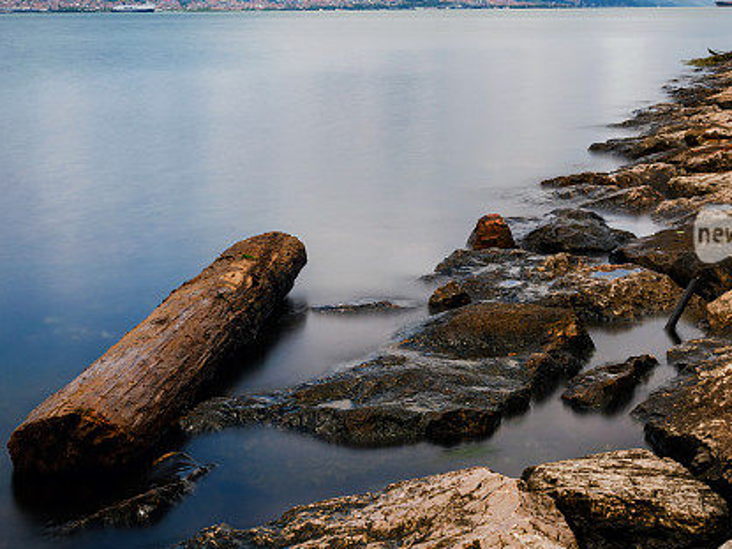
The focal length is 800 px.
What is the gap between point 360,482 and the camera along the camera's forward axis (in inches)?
344

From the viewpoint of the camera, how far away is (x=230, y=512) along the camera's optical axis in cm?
840

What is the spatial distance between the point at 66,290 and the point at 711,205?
13.6 m

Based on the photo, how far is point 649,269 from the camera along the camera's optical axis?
46.3 ft

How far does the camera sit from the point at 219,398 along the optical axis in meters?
10.5

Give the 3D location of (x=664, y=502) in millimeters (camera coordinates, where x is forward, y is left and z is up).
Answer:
(7220, -2658, -2019)

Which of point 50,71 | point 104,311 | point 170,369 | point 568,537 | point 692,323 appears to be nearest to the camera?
point 568,537

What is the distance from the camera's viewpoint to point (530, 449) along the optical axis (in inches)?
367

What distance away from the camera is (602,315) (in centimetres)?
1274

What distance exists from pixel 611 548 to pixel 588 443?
228 centimetres

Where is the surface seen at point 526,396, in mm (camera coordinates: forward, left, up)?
(10202, -2032, -1529)

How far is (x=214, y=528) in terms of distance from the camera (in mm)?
7514

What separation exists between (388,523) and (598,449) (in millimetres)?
3400

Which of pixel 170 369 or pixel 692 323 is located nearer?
pixel 170 369

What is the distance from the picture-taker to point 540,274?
46.6 feet

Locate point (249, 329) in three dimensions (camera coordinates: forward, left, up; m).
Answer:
(12.31, 1.76, -0.82)

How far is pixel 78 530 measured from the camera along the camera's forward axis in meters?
8.14

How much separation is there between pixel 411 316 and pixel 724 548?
783 cm

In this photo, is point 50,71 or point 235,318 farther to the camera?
point 50,71

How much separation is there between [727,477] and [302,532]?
3.93m

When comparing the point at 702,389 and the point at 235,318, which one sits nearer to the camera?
the point at 702,389

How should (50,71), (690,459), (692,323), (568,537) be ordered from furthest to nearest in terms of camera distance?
1. (50,71)
2. (692,323)
3. (690,459)
4. (568,537)

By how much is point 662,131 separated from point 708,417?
25.3 meters
